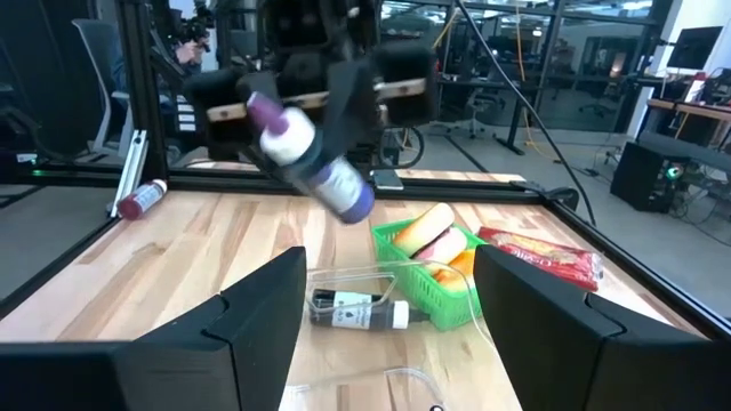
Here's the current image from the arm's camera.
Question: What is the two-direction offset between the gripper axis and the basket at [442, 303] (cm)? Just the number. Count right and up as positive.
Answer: 6.8, -17.0

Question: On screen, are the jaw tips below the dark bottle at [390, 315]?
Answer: no

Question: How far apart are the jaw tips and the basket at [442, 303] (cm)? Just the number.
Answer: 28.4

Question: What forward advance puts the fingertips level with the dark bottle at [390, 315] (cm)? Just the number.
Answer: 20.6

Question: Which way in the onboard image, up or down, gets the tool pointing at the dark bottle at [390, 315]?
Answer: down

